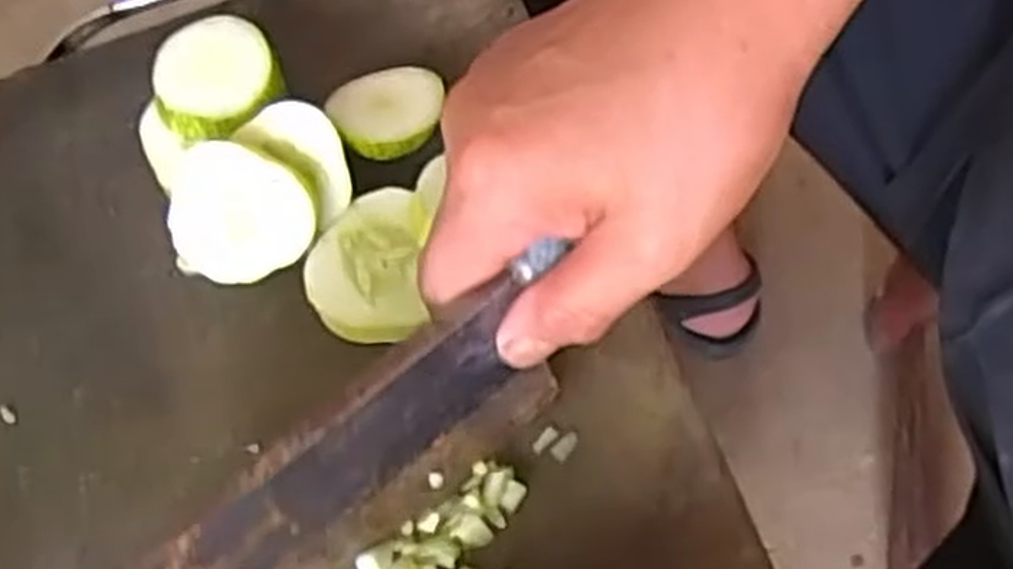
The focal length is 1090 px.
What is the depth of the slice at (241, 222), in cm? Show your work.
Opposite edges: (167, 213), (316, 214)
Physical size ≈ 5.3 cm
Size in pixels = √((316 - 167)² + (214 - 213)²) = 149 px
Depth = focal length · physical size / size in pixels = 1090 · 5.3 / 149 = 38.8 cm
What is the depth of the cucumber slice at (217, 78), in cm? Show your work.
Opposite edges: (151, 77), (282, 77)
Physical size ≈ 4.8 cm
Size in pixels = 282 - 151 = 131 px
Depth = focal length · physical size / size in pixels = 1090 · 4.8 / 131 = 39.9 cm
